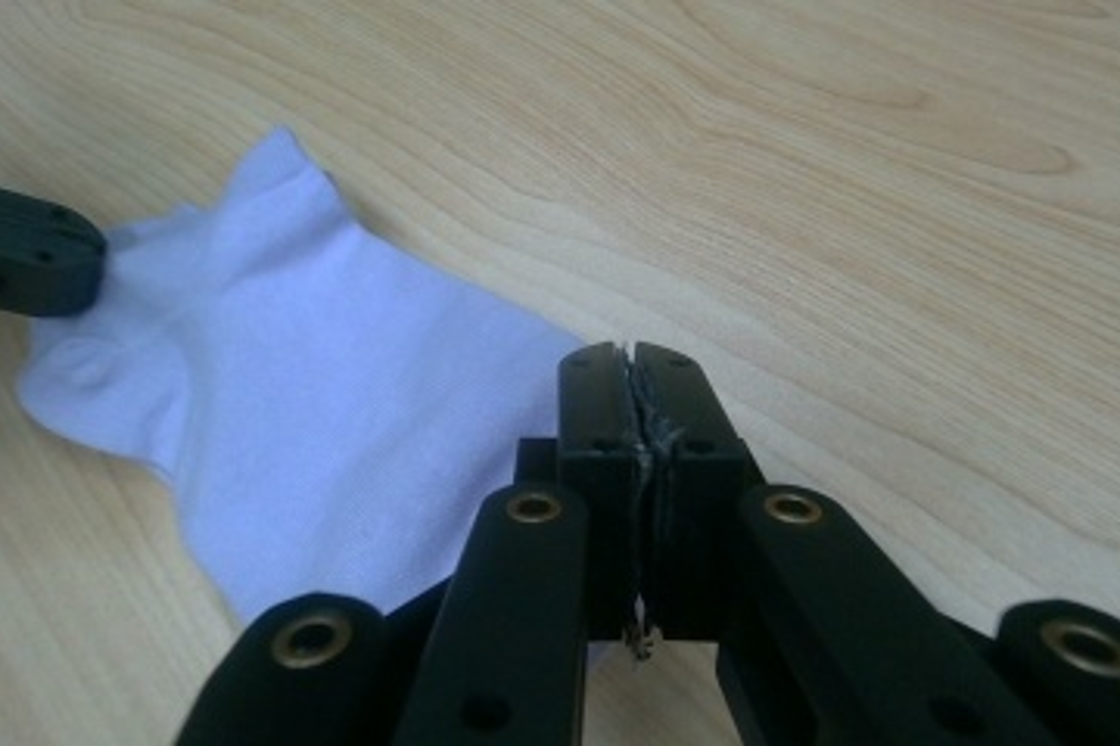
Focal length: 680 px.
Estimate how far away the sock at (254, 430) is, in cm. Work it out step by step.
True size ≈ 8.5 cm
Opposite edges: (181, 531), (391, 245)
Size in the image = √((391 − 181)² + (531 − 245)²) = 355 px
Depth = focal length × true size / size in the image = 680 × 8.5 / 355 = 16.3 cm
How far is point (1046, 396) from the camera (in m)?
0.154
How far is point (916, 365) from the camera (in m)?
0.161
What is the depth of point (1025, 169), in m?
0.183
